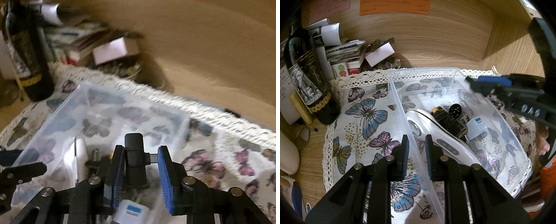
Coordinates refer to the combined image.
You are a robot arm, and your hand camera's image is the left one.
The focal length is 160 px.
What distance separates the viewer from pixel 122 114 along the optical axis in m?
0.277

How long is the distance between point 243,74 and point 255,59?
43 millimetres

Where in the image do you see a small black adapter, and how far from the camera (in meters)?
(134, 160), 0.116 meters

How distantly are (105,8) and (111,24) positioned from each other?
42 millimetres

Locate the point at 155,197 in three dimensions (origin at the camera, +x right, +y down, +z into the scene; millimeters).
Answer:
(22, 112, 184)

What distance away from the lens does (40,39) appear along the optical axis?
0.792ft

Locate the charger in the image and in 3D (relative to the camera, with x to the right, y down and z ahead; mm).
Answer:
(131, 216), at (-7, 107, 135)

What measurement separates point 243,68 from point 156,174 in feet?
0.855

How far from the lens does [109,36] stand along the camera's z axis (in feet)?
0.883

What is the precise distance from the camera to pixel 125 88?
28.4cm

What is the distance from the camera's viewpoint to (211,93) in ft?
1.074

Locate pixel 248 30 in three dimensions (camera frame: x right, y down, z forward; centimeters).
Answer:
(20.1, -15.0, 20.5)

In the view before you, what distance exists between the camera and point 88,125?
25.8cm

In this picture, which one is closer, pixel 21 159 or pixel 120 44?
pixel 21 159

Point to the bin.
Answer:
(118, 99)

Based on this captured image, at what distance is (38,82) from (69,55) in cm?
8.5

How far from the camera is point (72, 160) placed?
0.173m

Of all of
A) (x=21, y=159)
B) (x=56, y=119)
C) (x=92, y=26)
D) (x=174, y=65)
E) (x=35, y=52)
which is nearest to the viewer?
(x=21, y=159)

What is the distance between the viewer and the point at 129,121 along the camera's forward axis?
26.8 centimetres
